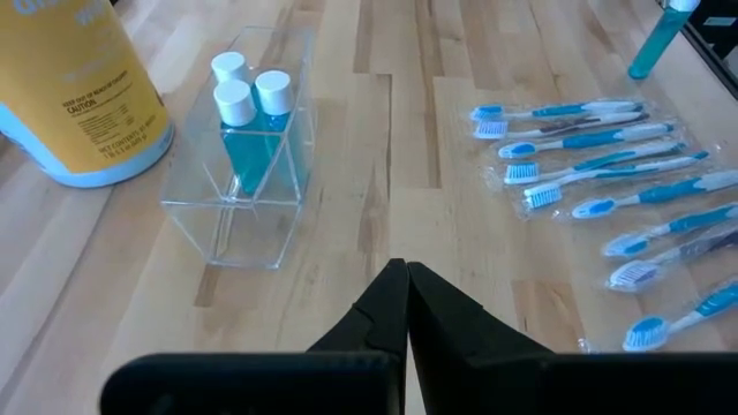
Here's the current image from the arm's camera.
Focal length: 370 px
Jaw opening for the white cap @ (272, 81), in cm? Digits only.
2
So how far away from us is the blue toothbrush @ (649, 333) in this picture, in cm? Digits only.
23
